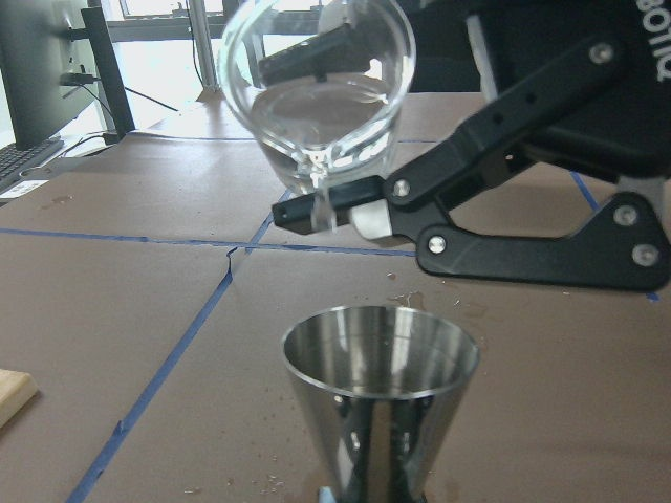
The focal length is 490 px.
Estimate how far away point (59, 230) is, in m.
0.619
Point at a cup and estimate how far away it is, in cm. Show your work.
Position in the image: (390, 411)
Endpoints: (301, 404), (457, 404)
Size in the image = 457 - 301 = 156 px
True size ≈ 5.5 cm
Depth = focal length × true size / size in the image = 490 × 5.5 / 156 = 17.3 cm
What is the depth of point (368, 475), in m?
0.190
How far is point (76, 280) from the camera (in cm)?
51.1
